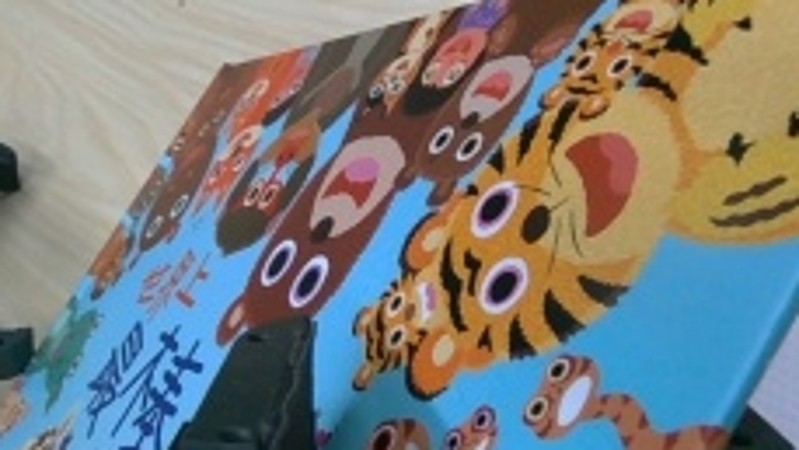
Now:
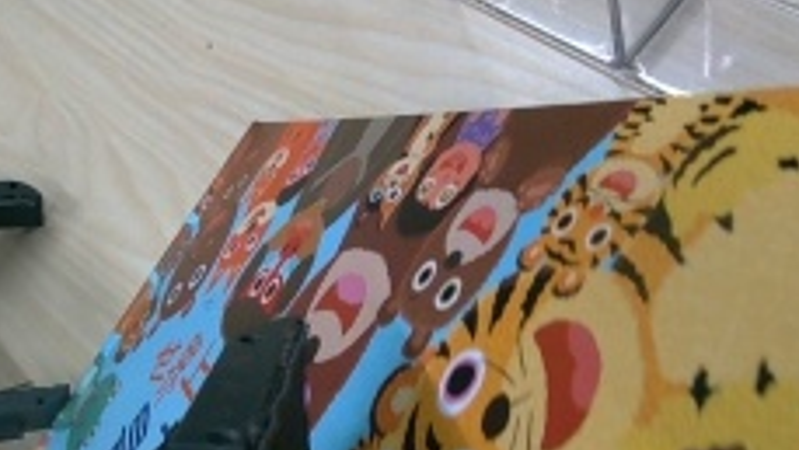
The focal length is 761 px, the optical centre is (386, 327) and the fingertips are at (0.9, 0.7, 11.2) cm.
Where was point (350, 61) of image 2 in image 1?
[318, 4]
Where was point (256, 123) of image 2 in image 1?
[227, 66]
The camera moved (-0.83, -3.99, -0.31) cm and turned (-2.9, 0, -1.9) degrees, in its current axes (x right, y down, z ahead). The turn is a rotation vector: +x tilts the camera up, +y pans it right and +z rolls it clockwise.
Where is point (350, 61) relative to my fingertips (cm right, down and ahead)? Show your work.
Match in image 1: (318, 4)
Lens distortion: small
With the camera's turn undone = (318, 4) rotated by (2.9, 0, 1.9) degrees = (328, -45)
Disparity in y = -45 - 61 = -106 px
Pixels from centre = -45 - 327 = -372 px
Depth = (focal length * move down - pixels from centre * move ahead) / disparity = (761 * (-3.99) - (-372) * (-0.31)) / (-106) = (-3036.39 - 115.32) / (-106) = -3151.71 / (-106) = 29.7 cm
Right of the camera = (x - centre x) * depth / focal length = (350 - 386) * 29.7 / 761 = -1.4 cm
Down from the camera = (y - centre y) * depth / focal length = (61 - 327) * 29.7 / 761 = -10.4 cm
From the fingertips = (right, down, depth) - fingertips = (-1.4, -10.4, 29.7) - (0.9, 0.7, 11.2) = (-2.3, -11.1, 18.5) cm
Between the fingers? no
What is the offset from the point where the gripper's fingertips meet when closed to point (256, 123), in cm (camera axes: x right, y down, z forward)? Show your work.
Match in image 1: (227, 66)
Lens distortion: small
With the camera's turn undone = (227, 66) rotated by (2.9, 0, 1.9) degrees = (234, 17)
Disparity in y = 17 - 123 = -106 px
Pixels from centre = 17 - 327 = -310 px
Depth = (focal length * move down - pixels from centre * move ahead) / disparity = (761 * (-3.99) - (-310) * (-0.31)) / (-106) = (-3036.39 - 96.1) / (-106) = -3132.49 / (-106) = 29.6 cm
Right of the camera = (x - centre x) * depth / focal length = (256 - 386) * 29.6 / 761 = -5.1 cm
Down from the camera = (y - centre y) * depth / focal length = (123 - 327) * 29.6 / 761 = -7.9 cm
From the fingertips = (right, down, depth) - fingertips = (-5.1, -7.9, 29.6) - (0.9, 0.7, 11.2) = (-6.0, -8.6, 18.4) cm
Between the fingers? no
